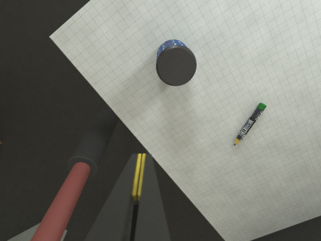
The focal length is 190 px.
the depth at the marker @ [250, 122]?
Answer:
around 51.0 cm
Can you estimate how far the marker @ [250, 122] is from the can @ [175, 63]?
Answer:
around 28.6 cm
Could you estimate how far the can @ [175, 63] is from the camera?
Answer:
around 34.7 cm
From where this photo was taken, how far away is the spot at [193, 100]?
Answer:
around 49.8 cm
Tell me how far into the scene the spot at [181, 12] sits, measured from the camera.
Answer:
around 40.7 cm
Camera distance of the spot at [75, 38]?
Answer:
around 42.9 cm
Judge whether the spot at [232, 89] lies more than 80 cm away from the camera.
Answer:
no
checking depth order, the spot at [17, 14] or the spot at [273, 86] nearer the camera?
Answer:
the spot at [273, 86]
